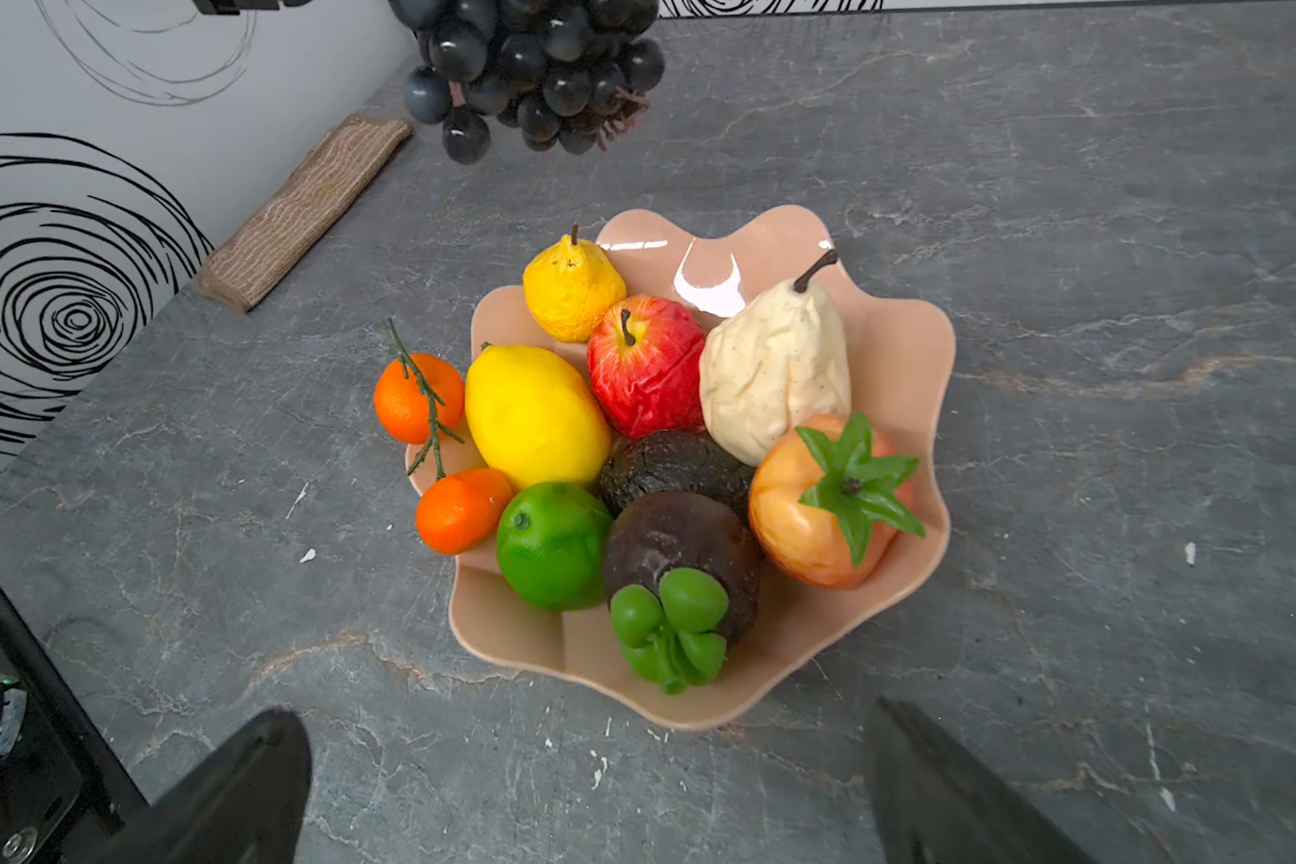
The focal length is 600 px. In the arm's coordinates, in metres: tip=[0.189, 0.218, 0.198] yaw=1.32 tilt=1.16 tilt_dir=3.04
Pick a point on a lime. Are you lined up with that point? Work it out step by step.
Lime: pixel (551, 547)
Where the gripper would land, going straight down: (733, 830)
Error right in the image ≈ -0.047 m
Error up in the image ≈ 0.083 m
Image right, in the arm's axes = (cos(yaw), sin(yaw)) = (cos(1.32), sin(1.32)) = (0.248, 0.969)
Image up, in the arm's axes = (-sin(yaw), cos(yaw)) = (-0.969, 0.248)
Move = error right × image right + error up × image up = -0.047 × (0.248, 0.969) + 0.083 × (-0.969, 0.248) = (-0.092, -0.025) m
Target = tip + move = (0.189, 0.218) + (-0.092, -0.025) = (0.097, 0.193) m
Distance to move = √((-0.092)² + (-0.025)²) = 0.095 m
Lined up (within 0.02 m)? 0.095 ≥ 0.02, so no
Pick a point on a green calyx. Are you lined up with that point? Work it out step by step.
Green calyx: pixel (827, 497)
Where the gripper would land, going straight down: (733, 830)
Error right in the image ≈ 0.056 m
Error up in the image ≈ 0.075 m
Image right, in the arm's axes = (cos(yaw), sin(yaw)) = (cos(1.32), sin(1.32)) = (0.248, 0.969)
Image up, in the arm's axes = (-sin(yaw), cos(yaw)) = (-0.969, 0.248)
Move = error right × image right + error up × image up = 0.056 × (0.248, 0.969) + 0.075 × (-0.969, 0.248) = (-0.059, 0.073) m
Target = tip + move = (0.189, 0.218) + (-0.059, 0.073) = (0.130, 0.291) m
Distance to move = √((-0.059)² + 0.073²) = 0.094 m
Lined up (within 0.02 m)? 0.094 ≥ 0.02, so no
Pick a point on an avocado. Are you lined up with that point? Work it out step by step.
Avocado: pixel (674, 462)
Where the gripper would land, going straight down: (733, 830)
Error right in the image ≈ 0.002 m
Error up in the image ≈ 0.121 m
Image right, in the arm's axes = (cos(yaw), sin(yaw)) = (cos(1.32), sin(1.32)) = (0.248, 0.969)
Image up, in the arm's axes = (-sin(yaw), cos(yaw)) = (-0.969, 0.248)
Move = error right × image right + error up × image up = 0.002 × (0.248, 0.969) + 0.121 × (-0.969, 0.248) = (-0.117, 0.032) m
Target = tip + move = (0.189, 0.218) + (-0.117, 0.032) = (0.072, 0.250) m
Distance to move = √((-0.117)² + 0.032²) = 0.121 m
Lined up (within 0.02 m)? 0.121 ≥ 0.02, so no
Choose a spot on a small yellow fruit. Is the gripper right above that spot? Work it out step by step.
Small yellow fruit: pixel (573, 288)
Where the gripper would land, going straight down: (733, 830)
Error right in the image ≈ -0.037 m
Error up in the image ≈ 0.217 m
Image right, in the arm's axes = (cos(yaw), sin(yaw)) = (cos(1.32), sin(1.32)) = (0.248, 0.969)
Image up, in the arm's axes = (-sin(yaw), cos(yaw)) = (-0.969, 0.248)
Move = error right × image right + error up × image up = -0.037 × (0.248, 0.969) + 0.217 × (-0.969, 0.248) = (-0.219, 0.018) m
Target = tip + move = (0.189, 0.218) + (-0.219, 0.018) = (-0.030, 0.236) m
Distance to move = √((-0.219)² + 0.018²) = 0.220 m
Lined up (within 0.02 m)? 0.220 ≥ 0.02, so no
